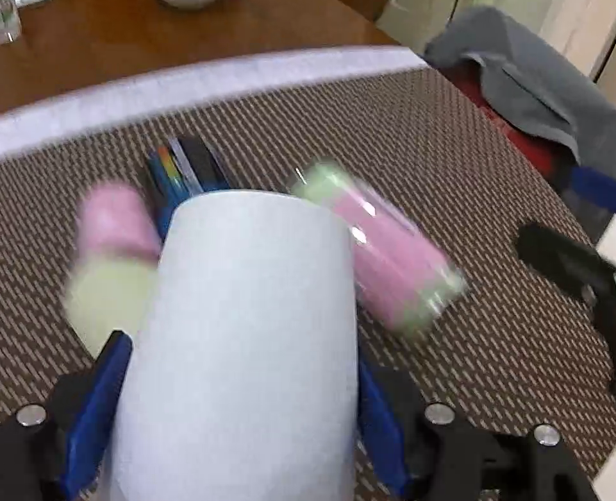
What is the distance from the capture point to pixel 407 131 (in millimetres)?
441

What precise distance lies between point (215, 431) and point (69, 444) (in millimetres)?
32

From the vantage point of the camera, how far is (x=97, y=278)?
20.2 cm

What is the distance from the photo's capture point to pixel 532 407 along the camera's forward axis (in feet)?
0.908

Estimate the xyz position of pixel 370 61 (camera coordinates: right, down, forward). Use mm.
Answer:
(100, -269, 523)

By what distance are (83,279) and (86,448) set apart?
0.160m

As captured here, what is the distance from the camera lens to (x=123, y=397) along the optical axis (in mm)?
89

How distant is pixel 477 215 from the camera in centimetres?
38.4

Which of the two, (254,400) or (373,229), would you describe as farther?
(373,229)

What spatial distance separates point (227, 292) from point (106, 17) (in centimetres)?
65.2

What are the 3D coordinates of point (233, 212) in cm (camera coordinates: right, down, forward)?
(-2.1, -1.1, 10.8)

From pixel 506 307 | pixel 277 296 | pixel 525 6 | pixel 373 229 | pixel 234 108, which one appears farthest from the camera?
pixel 525 6

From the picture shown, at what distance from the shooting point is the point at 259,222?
107mm

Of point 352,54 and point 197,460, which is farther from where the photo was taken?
point 352,54

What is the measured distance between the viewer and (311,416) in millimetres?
89

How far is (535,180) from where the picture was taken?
445 mm

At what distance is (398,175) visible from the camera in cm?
39.1

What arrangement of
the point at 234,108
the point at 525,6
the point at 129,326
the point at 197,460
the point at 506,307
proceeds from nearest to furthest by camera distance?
the point at 197,460, the point at 129,326, the point at 506,307, the point at 234,108, the point at 525,6

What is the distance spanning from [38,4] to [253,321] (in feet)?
2.775

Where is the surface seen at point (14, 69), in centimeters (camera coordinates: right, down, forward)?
(-40.5, -26.1, 40.1)

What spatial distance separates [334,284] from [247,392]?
0.039m

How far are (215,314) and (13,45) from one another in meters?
0.654

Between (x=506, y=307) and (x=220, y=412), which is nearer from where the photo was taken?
(x=220, y=412)
